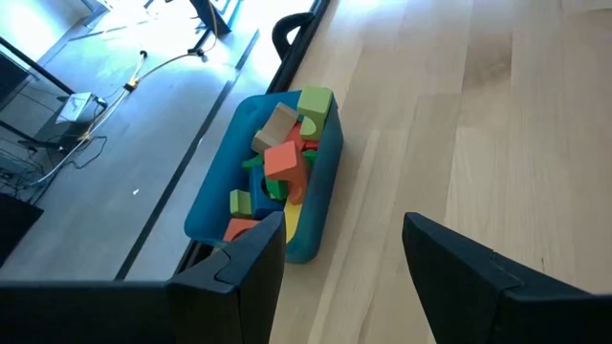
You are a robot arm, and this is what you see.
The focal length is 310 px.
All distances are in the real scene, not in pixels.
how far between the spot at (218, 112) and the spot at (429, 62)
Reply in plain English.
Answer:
Close to 1898 mm.
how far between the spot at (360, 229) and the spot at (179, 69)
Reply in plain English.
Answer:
Close to 2790 mm.
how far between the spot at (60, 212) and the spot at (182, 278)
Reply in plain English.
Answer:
Close to 2724 mm.
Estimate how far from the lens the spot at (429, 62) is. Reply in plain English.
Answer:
Roughly 396 mm from the viewpoint.
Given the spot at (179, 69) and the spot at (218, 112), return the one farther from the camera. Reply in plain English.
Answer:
The spot at (179, 69) is the more distant one.
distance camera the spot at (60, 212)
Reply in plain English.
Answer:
The camera is 2157 mm from the spot at (60, 212).
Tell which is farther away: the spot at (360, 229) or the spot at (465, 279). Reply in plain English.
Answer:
Probably the spot at (360, 229).
